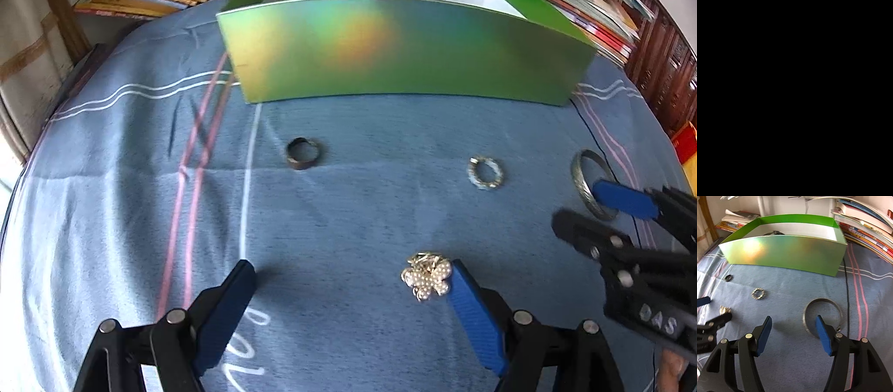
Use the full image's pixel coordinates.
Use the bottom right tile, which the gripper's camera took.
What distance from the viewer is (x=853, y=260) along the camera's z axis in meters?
0.190

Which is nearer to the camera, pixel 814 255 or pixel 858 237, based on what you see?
pixel 814 255

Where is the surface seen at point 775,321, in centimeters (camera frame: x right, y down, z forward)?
(-2.9, 4.0, 12.8)

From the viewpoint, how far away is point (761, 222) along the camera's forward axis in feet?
0.847

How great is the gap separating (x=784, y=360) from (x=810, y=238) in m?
0.169

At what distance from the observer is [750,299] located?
14.9 centimetres

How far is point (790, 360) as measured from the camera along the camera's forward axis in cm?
9.8

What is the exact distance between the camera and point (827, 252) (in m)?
0.123

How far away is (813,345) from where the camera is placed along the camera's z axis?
10.8 centimetres

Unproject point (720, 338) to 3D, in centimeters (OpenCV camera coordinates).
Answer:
(-13.2, 7.8, 11.0)

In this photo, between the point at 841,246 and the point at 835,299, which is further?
the point at 835,299

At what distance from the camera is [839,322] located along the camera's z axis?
0.121m

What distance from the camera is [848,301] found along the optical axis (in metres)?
0.138

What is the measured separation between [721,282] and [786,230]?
0.887 ft

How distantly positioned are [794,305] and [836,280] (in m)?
0.094

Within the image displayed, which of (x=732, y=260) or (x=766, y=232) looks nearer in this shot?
(x=732, y=260)

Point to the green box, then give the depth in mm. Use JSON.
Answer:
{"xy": [787, 253], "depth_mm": 146}

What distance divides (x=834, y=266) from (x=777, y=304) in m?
0.113
